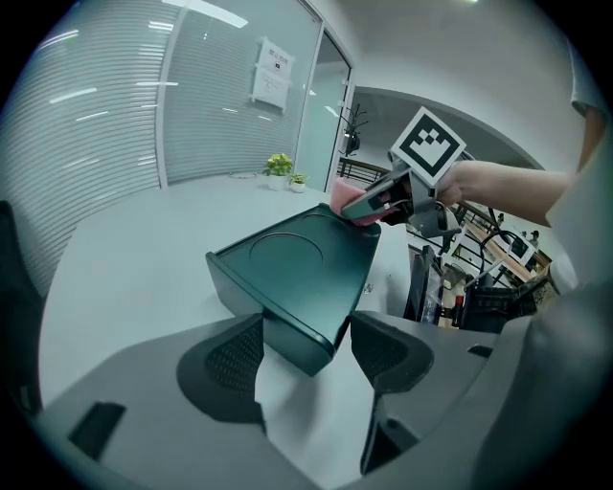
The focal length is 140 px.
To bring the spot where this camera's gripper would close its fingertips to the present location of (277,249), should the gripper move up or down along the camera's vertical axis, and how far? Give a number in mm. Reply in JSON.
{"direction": "up", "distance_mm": 47}

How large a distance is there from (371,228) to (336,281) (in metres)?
0.151

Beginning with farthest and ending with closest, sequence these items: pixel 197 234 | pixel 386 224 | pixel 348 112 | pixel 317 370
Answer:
pixel 348 112, pixel 386 224, pixel 197 234, pixel 317 370

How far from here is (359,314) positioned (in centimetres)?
8.1

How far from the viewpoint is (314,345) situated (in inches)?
3.08

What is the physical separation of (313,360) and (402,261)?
298 mm

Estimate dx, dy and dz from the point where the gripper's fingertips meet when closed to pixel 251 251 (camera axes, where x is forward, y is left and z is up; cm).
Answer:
(3.7, 6.5, 4.6)

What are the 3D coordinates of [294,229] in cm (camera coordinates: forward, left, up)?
(20.0, 1.6, 2.0)

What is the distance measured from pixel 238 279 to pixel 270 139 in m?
1.159

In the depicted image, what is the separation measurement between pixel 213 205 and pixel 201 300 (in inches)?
13.37

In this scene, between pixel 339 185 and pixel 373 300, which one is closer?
pixel 373 300

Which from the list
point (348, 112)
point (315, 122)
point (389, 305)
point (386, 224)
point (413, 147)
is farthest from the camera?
point (348, 112)

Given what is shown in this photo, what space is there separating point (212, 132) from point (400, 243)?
999mm

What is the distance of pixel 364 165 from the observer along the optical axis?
6.383 ft

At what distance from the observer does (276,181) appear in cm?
56.6

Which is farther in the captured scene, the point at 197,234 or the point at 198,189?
the point at 198,189

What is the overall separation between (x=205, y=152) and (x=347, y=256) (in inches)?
35.33

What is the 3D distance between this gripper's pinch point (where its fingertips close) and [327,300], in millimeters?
12

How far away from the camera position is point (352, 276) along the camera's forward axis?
138 millimetres

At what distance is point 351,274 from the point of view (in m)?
0.140

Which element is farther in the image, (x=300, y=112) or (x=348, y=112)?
(x=348, y=112)

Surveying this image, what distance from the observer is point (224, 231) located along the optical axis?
0.948 ft

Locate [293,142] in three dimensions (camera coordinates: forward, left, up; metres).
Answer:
(1.115, 0.109, 0.895)

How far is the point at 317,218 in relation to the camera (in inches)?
9.45

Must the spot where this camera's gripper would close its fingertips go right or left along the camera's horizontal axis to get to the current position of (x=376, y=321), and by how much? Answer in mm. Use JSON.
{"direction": "right", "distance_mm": 29}

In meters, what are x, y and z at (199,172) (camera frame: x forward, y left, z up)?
(0.638, 0.579, 0.389)

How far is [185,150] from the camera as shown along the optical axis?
51.8 cm
